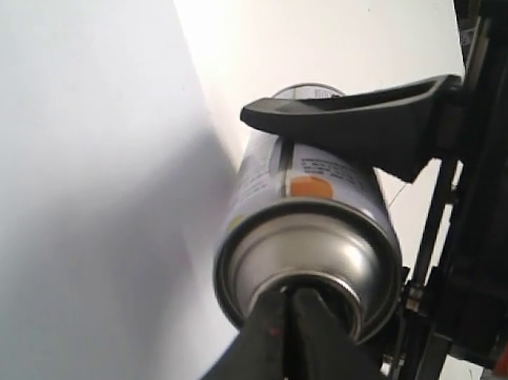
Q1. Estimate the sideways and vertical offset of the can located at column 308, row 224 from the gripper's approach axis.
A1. right by 5 millimeters, up by 21 millimeters

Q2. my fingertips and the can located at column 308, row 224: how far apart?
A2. 34 millimeters

